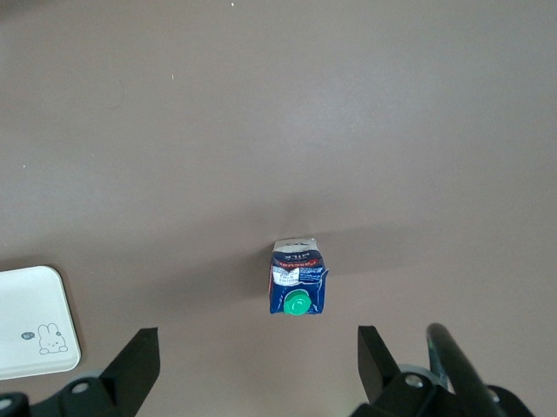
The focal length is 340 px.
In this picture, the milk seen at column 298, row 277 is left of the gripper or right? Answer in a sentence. The milk seen at column 298, row 277 lies to the gripper's right.
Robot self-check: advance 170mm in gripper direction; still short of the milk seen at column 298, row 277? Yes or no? yes
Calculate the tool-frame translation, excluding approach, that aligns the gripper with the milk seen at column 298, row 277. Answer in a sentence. It's 35mm right and 53mm down.
